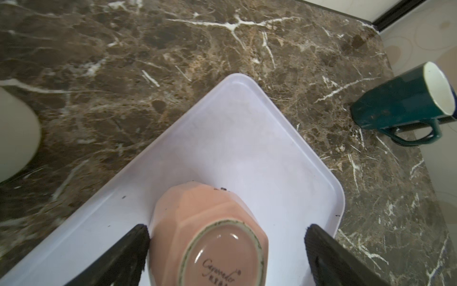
Sideways move to line up with the green mug, please. [mm] Roughly is fine. Positive means right. Answer: 291
Given the gripper's current pointing direction, how far ahead of the fingertips is the green mug, in mm? Roughly is fine. Answer: 181
